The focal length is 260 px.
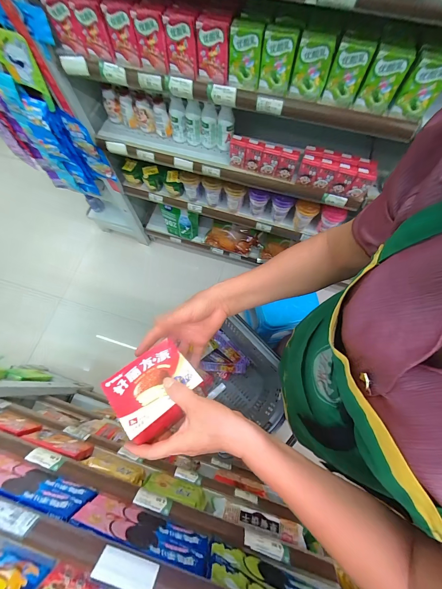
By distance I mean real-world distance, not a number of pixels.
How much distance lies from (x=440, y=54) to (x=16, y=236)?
255.7 cm

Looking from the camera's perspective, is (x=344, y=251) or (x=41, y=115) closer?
(x=344, y=251)

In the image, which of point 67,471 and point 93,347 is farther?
point 93,347

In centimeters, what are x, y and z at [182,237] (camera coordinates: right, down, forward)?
(-20.5, -30.5, 141.3)

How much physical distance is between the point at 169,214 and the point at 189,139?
0.48 m

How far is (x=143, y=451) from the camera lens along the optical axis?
0.32 meters

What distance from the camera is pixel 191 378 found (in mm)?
343

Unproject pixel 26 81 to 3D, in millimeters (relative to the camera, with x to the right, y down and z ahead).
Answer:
(-509, -559, 693)

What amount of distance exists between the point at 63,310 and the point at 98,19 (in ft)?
4.01

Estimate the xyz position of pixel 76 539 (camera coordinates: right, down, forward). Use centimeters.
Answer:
(-18.1, 30.8, 33.3)

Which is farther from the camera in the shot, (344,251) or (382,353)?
(344,251)

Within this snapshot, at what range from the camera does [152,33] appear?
540 millimetres

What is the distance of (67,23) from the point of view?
56.0 cm

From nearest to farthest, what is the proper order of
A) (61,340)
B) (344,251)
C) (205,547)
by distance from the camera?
(344,251)
(205,547)
(61,340)

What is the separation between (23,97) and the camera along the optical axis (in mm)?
730

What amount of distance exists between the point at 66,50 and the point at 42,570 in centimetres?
94.5

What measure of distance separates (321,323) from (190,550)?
0.42 meters

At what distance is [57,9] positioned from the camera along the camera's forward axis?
0.54 m

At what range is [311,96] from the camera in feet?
1.96

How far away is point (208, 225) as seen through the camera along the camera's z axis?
4.701 feet

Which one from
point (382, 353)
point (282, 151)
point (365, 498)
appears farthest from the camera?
point (282, 151)

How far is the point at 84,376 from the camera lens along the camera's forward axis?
4.405 ft

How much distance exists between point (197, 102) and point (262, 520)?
1.06m
